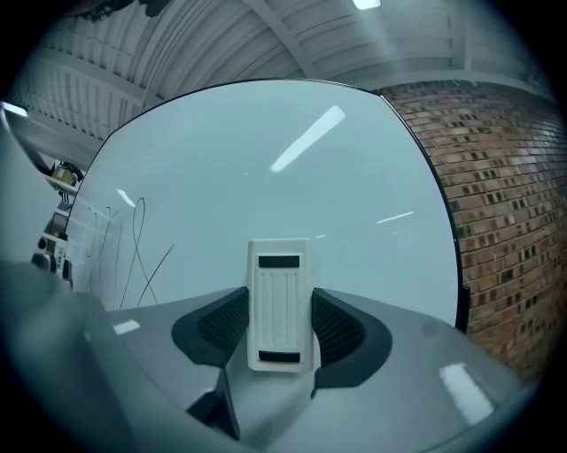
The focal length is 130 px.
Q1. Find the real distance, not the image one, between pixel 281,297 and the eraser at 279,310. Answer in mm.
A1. 10 mm

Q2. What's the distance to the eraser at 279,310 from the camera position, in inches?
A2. 3.5 in

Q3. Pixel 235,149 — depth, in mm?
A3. 178 mm

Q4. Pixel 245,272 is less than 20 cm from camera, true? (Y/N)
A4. Y

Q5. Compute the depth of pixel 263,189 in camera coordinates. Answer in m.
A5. 0.156 m

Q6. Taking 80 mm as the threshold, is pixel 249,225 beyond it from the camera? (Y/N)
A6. Y

